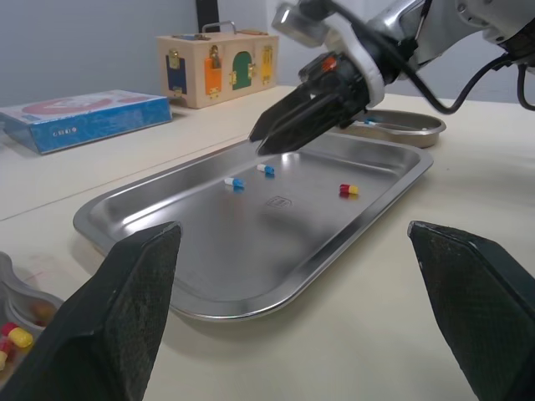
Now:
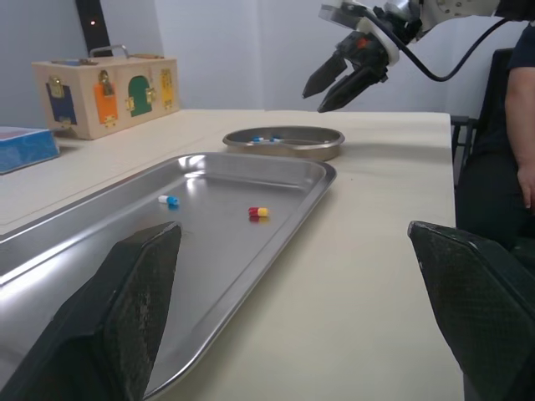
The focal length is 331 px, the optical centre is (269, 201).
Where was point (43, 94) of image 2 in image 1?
[162, 65]
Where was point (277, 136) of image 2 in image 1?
[373, 119]
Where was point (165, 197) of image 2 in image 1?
[263, 166]
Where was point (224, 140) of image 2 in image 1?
hidden
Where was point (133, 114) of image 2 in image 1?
[234, 87]
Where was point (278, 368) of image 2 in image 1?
[358, 324]
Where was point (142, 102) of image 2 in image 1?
[243, 76]
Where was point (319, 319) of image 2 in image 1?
[400, 292]
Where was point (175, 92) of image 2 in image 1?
[274, 68]
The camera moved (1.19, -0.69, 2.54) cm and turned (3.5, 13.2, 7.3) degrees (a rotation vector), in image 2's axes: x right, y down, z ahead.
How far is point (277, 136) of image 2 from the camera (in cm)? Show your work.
In image 1: (373, 119)
Lens distortion: small
Without the rotation = (373, 119) rotated by (-3.5, -13.2, -7.3) degrees = (284, 136)
Parallax in x = 284 - 277 = 7 px, too small to triangulate
Estimated depth ≈ 53.5 cm
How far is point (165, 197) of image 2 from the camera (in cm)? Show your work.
In image 1: (263, 166)
Lens distortion: small
Without the rotation = (263, 166) rotated by (-3.5, -13.2, -7.3) degrees = (182, 192)
Parallax in x = 182 - 165 = 17 px
Pixels from centre = 182 - 269 = -87 px
Depth = (focal length × move right - pixels from centre × move ahead) / parallax = (331 × 1.19 - (-87) × 2.54) / 17 = (393.89 - (-220.98)) / 17 = 614.87 / 17 = 36.2 cm
